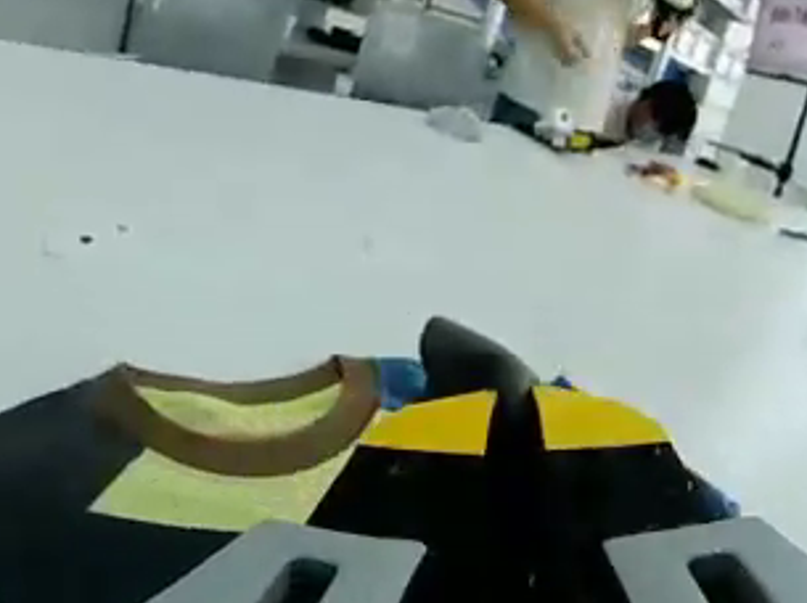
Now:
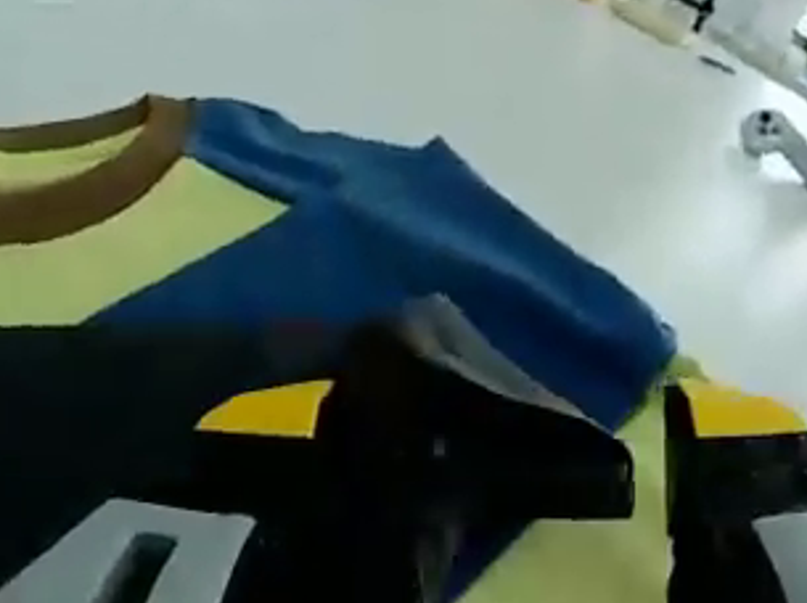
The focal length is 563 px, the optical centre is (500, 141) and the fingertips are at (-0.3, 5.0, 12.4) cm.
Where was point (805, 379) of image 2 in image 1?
out of view
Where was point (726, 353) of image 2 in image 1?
[801, 512]
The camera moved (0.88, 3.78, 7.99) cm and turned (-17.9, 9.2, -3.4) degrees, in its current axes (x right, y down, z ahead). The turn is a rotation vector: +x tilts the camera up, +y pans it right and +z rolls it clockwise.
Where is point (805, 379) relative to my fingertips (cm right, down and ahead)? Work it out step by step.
Same point in image 1: out of view, so can't triangulate
Depth by eye ≈ 22.9 cm
Right of the camera ≈ 15.0 cm
Down from the camera ≈ 11.7 cm
From the fingertips = (right, down, depth) - fingertips = (15.0, 11.7, 22.9) - (-0.3, 5.0, 12.4) = (15.3, 6.7, 10.5) cm
Is that point where the fingertips would close? no
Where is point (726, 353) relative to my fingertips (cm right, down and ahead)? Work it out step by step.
Same point in image 1: (801, 512)
Lens distortion: too large to triangulate
Depth by eye ≈ 22.5 cm
Right of the camera ≈ 10.1 cm
Down from the camera ≈ 9.5 cm
From the fingertips = (right, down, depth) - fingertips = (10.1, 9.5, 22.5) - (-0.3, 5.0, 12.4) = (10.4, 4.5, 10.1) cm
Is that point where the fingertips would close? no
